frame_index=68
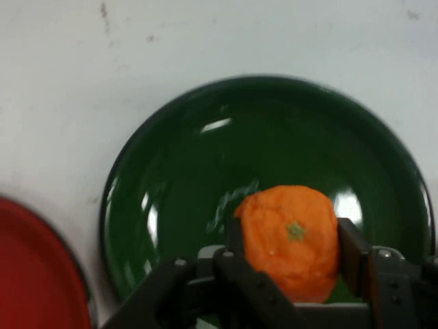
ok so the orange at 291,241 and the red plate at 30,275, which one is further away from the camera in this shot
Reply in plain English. It would be the red plate.
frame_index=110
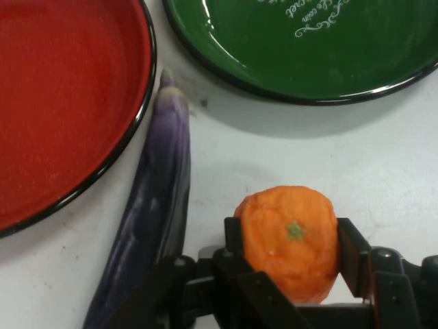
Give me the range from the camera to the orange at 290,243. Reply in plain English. Estimated at 17 centimetres.
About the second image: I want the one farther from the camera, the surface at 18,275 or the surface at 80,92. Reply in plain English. The surface at 80,92 is more distant.
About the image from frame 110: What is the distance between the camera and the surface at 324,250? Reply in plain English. Roughly 16 centimetres.
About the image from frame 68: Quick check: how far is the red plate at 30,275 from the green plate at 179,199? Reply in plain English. That's roughly 12 centimetres.
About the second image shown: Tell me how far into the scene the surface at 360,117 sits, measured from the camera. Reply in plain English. It's 29 centimetres away.
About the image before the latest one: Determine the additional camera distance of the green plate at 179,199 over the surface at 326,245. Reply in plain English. My estimate is 15 centimetres.
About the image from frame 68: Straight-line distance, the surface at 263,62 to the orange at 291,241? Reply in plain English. Just about 23 centimetres.
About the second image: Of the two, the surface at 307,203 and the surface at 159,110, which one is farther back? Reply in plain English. The surface at 159,110 is farther.
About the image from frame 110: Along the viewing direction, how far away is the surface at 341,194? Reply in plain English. Looks like 27 centimetres.
